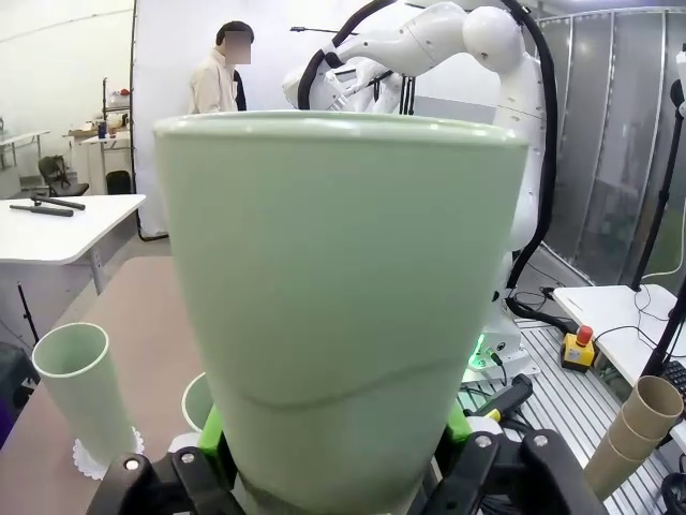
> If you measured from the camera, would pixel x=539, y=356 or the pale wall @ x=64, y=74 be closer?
pixel x=539, y=356
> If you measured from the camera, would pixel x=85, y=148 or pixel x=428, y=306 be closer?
pixel x=428, y=306
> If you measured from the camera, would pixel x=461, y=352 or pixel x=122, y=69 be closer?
pixel x=461, y=352
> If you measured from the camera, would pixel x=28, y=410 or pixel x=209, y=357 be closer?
pixel x=209, y=357
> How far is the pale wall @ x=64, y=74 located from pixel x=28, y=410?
411.4cm
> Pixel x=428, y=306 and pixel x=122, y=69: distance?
422.4cm
